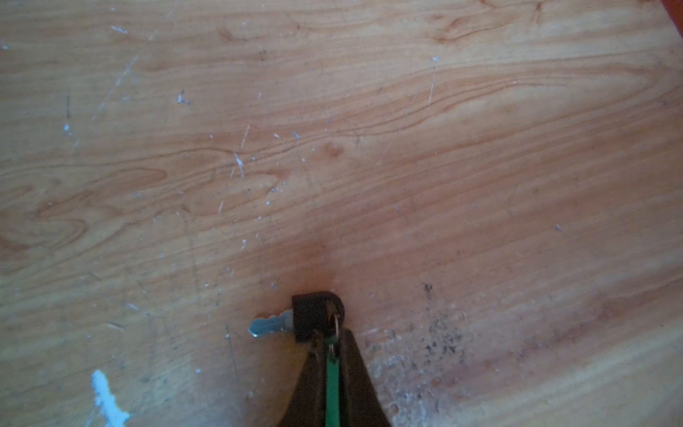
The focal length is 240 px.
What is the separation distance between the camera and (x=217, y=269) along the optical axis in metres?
0.107

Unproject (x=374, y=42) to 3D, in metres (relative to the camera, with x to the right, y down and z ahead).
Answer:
(0.023, -0.091, 0.141)

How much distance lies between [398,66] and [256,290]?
13.7 centimetres

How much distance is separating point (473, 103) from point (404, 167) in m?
0.059

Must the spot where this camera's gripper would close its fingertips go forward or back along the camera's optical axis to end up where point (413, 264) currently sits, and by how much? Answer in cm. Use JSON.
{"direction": "forward", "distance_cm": 2.2}

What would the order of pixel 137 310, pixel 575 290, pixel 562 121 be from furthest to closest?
pixel 562 121, pixel 575 290, pixel 137 310

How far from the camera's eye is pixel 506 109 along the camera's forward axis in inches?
5.56

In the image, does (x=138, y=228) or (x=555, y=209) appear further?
(x=555, y=209)

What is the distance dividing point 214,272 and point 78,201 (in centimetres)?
6.8

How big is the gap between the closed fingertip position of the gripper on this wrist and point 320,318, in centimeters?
1.2

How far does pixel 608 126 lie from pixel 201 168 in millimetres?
237

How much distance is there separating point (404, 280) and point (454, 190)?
0.053 metres

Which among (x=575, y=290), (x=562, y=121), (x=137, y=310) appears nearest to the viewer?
(x=137, y=310)

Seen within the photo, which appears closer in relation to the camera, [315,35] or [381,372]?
[381,372]

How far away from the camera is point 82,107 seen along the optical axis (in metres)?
0.115

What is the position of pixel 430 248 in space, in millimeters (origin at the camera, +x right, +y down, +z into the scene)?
(48, 18, 120)

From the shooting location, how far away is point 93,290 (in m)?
0.101

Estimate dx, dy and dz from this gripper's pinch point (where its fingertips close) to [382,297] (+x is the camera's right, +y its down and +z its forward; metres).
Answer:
(0.022, -0.012, 0.017)

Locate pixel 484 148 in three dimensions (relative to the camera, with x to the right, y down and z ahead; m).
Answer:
(0.085, -0.031, 0.134)

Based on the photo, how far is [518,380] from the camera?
0.111 meters

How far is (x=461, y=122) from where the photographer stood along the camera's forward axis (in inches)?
5.36

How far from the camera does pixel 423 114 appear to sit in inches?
5.29

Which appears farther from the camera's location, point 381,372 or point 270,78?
point 270,78

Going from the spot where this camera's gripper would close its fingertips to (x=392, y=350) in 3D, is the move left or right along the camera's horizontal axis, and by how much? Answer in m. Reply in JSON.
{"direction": "right", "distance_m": 0.026}

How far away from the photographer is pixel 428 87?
13.8 centimetres

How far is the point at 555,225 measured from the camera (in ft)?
0.424

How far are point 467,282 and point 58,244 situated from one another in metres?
0.187
